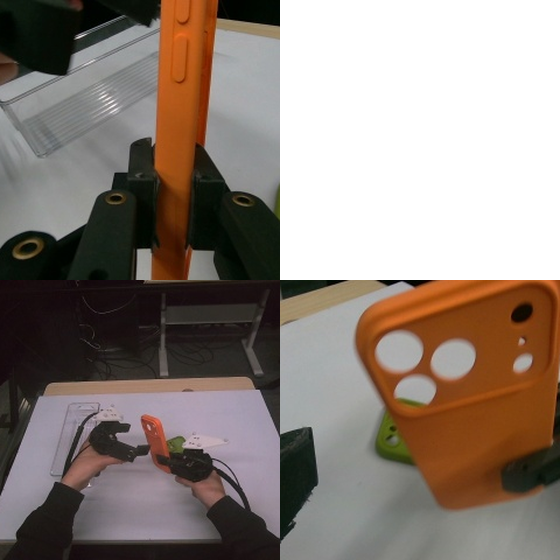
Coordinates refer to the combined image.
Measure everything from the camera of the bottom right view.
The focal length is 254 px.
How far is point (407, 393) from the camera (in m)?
0.309
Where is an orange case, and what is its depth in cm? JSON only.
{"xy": [473, 385], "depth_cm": 10.9}
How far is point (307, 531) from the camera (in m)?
0.190
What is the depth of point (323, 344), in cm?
34.1
